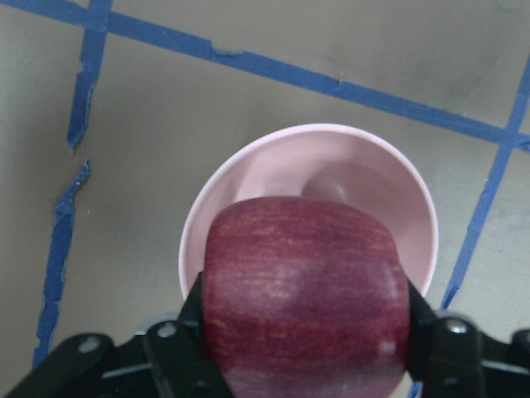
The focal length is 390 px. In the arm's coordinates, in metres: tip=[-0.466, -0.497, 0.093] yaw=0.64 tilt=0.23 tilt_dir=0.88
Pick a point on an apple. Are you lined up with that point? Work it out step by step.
Apple: pixel (306, 290)
Spot straight below the gripper: (299, 291)
Offset right in the image ≈ -0.006 m
Offset up in the image ≈ 0.015 m
Image right, in the arm's axes = (cos(yaw), sin(yaw)) = (cos(0.64), sin(0.64)) = (0.802, 0.597)
Image up, in the arm's axes = (-sin(yaw), cos(yaw)) = (-0.597, 0.802)
Move = offset right × image right + offset up × image up = -0.006 × (0.802, 0.597) + 0.015 × (-0.597, 0.802) = (-0.014, 0.008) m
Target = tip + move = (-0.466, -0.497) + (-0.014, 0.008) = (-0.480, -0.489) m
Length of the move = √((-0.014)² + 0.008²) = 0.016 m
Lined up (within 0.02 m)? 0.016 < 0.02, so yes
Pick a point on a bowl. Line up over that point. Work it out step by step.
Bowl: pixel (331, 158)
Spot straight below the gripper: (299, 291)
Offset right in the image ≈ 0.038 m
Offset up in the image ≈ 0.051 m
Image right, in the arm's axes = (cos(yaw), sin(yaw)) = (cos(0.64), sin(0.64)) = (0.802, 0.597)
Image up, in the arm's axes = (-sin(yaw), cos(yaw)) = (-0.597, 0.802)
Move = offset right × image right + offset up × image up = 0.038 × (0.802, 0.597) + 0.051 × (-0.597, 0.802) = (0.000, 0.064) m
Target = tip + move = (-0.466, -0.497) + (0.000, 0.064) = (-0.466, -0.433) m
Length of the move = √(0.000² + 0.064²) = 0.064 m
Lined up to begin with (within 0.02 m)? 0.064 ≥ 0.02, so no
